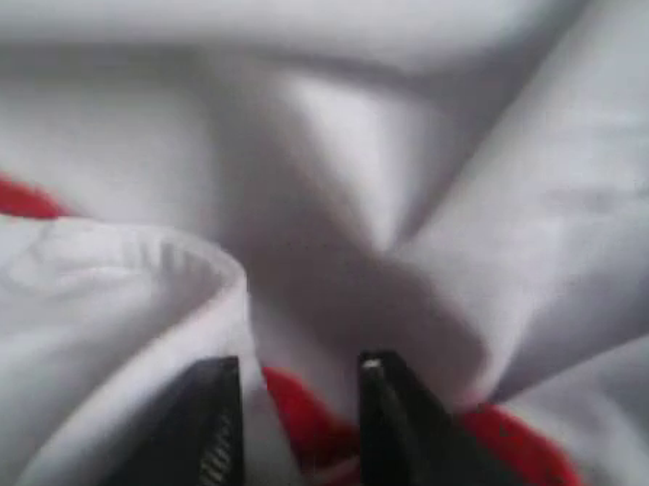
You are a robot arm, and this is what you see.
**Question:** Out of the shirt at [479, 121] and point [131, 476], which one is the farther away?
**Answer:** shirt at [479, 121]

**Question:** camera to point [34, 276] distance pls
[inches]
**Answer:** 5.2

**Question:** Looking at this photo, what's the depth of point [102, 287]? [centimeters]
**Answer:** 13.5

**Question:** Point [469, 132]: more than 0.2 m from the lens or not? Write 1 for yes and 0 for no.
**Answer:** 0

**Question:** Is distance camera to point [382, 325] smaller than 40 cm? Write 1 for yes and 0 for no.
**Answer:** 1

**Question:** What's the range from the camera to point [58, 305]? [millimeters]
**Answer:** 133

